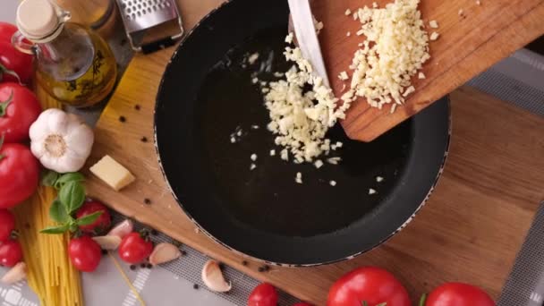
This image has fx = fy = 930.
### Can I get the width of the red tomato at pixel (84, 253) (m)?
approx. 0.027 meters

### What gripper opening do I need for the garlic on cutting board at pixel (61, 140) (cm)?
approx. 5.4 centimeters

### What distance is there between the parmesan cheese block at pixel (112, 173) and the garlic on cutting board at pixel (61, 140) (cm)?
approx. 5.0 centimeters

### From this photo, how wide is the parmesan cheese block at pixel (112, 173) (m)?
approx. 0.019 meters

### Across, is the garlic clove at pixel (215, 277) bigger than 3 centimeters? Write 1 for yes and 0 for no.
0

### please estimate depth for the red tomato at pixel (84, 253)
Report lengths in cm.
approx. 78.7 centimeters

